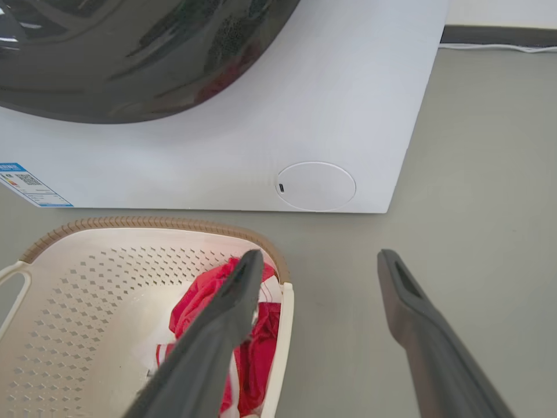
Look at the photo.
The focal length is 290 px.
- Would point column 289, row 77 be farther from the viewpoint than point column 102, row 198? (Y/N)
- N
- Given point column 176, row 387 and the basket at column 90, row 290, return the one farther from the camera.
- the basket at column 90, row 290
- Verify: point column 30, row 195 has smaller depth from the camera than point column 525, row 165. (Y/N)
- N
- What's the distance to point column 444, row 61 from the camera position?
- 601 mm
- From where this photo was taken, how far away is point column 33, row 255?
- 336 mm
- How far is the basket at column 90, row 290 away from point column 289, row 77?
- 361 mm
